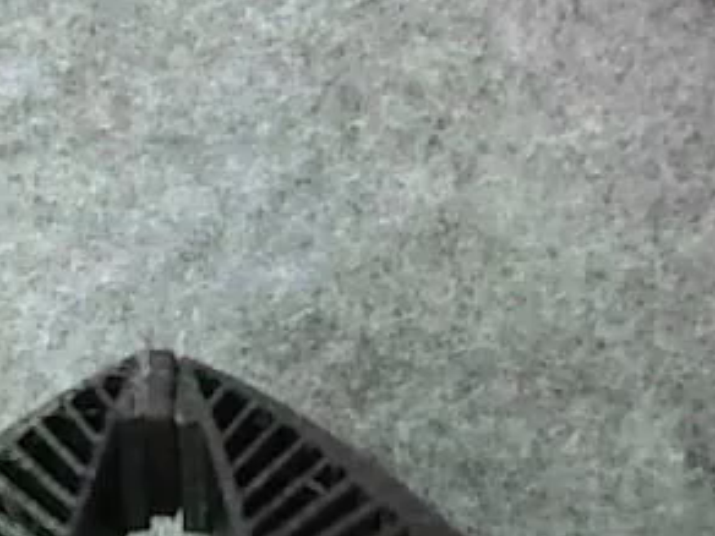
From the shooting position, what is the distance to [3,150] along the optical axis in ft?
0.45

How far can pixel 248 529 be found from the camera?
9.6cm

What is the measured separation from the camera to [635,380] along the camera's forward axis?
136 mm

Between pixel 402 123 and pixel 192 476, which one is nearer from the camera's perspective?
pixel 192 476

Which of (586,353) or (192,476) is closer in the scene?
(192,476)

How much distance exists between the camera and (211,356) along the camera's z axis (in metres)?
0.14

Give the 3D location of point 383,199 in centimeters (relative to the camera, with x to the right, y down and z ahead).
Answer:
(0.3, -0.8, 13.7)

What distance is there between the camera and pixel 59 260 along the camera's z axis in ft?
0.45

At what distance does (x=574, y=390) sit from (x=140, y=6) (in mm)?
71

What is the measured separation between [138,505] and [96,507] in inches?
0.42

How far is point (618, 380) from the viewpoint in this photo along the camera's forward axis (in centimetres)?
13.6

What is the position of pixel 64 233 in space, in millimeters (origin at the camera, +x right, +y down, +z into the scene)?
(-37, -4, 137)

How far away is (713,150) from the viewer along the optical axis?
0.451ft

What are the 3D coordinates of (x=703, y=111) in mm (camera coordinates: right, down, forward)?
(41, -19, 138)

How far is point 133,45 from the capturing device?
0.454 ft

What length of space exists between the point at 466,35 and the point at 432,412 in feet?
0.15

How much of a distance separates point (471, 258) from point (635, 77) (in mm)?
29

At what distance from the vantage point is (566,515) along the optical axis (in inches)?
5.34

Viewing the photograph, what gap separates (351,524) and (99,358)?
0.172 feet

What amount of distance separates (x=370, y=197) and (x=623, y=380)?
36mm

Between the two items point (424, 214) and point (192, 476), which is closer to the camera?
point (192, 476)
